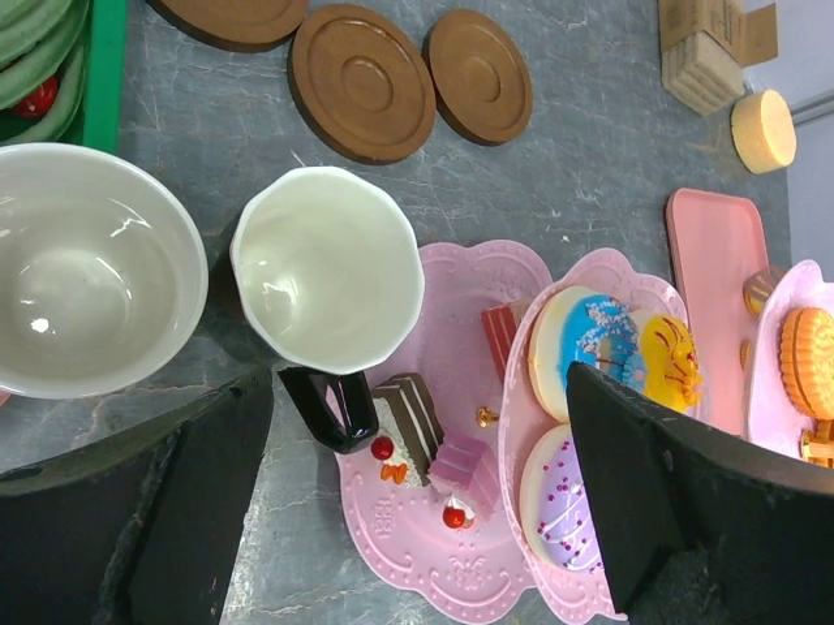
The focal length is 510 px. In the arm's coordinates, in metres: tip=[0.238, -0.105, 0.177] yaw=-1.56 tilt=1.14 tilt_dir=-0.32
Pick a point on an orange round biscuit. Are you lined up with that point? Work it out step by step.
Orange round biscuit: pixel (805, 345)
Going straight down, the gripper lands at: (250, 392)
Gap right in the picture ≈ 0.159 m
Gap up in the picture ≈ 0.015 m
Picture right, in the arm's axes = (cos(yaw), sin(yaw)) = (cos(-1.56), sin(-1.56)) = (0.011, -1.000)
Picture up, in the arm's axes = (-sin(yaw), cos(yaw)) = (1.000, 0.011)
Move = gap right × picture right + gap up × picture up = 0.159 × (0.011, -1.000) + 0.015 × (1.000, 0.011) = (0.017, -0.159) m
Goal = tip + move = (0.238, -0.105) + (0.017, -0.159) = (0.255, -0.264) m
Length of the move = √(0.017² + (-0.159)²) = 0.160 m
Lined up (within 0.02 m)? 0.160 ≥ 0.02, so no
